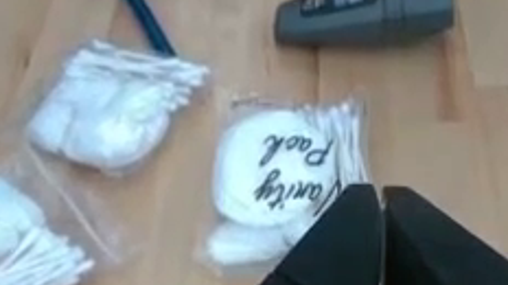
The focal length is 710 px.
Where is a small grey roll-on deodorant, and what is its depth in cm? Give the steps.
Position in the image: (379, 9)
Edge pixels: (279, 8), (452, 8)
Size in the image = 452 - 279 = 173 px
Actual size ≈ 10.6 cm
Distance = focal length · actual size / size in the image = 710 · 10.6 / 173 = 43.5 cm
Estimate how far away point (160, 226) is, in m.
0.36
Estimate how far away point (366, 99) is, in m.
0.42
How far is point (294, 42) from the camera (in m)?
0.44
